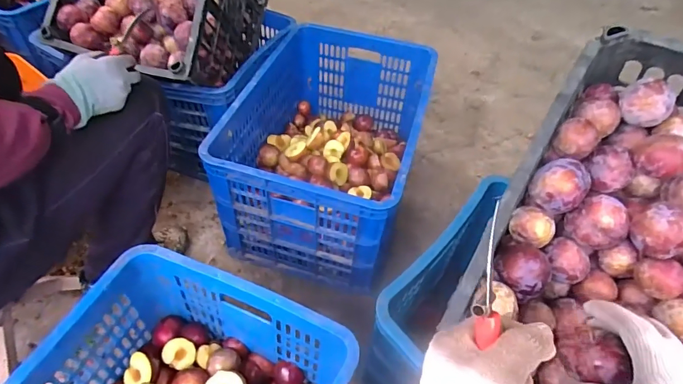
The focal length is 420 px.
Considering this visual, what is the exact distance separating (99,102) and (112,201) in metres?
0.21

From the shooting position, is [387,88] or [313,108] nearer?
[387,88]

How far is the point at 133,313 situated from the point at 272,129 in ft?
1.85

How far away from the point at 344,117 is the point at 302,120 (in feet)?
0.39

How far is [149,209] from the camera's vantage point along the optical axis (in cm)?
81.4

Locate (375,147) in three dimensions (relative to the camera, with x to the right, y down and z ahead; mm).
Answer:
(86, -112, 1055)

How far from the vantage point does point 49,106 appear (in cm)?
52.3

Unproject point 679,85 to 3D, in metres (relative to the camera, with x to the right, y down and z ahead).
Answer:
(0.425, -0.135, 0.533)

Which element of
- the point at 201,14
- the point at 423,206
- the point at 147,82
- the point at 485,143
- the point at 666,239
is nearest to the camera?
the point at 666,239

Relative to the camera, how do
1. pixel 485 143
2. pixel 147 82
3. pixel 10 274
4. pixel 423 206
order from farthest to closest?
1. pixel 485 143
2. pixel 423 206
3. pixel 147 82
4. pixel 10 274

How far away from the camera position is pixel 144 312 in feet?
2.31

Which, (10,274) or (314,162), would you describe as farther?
(314,162)

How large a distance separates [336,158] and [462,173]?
0.42 metres

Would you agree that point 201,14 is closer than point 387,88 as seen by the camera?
Yes

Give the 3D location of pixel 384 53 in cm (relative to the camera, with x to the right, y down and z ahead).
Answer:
(11.0, -35.3, 107.8)

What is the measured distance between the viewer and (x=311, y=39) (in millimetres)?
1086

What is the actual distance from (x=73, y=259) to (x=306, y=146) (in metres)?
0.56

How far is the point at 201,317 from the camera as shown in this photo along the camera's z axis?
711mm

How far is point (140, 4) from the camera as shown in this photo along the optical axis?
865 mm

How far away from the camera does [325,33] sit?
108.2 centimetres

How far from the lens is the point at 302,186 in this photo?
724 millimetres

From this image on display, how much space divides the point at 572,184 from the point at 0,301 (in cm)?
74.3

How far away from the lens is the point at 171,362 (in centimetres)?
66.1
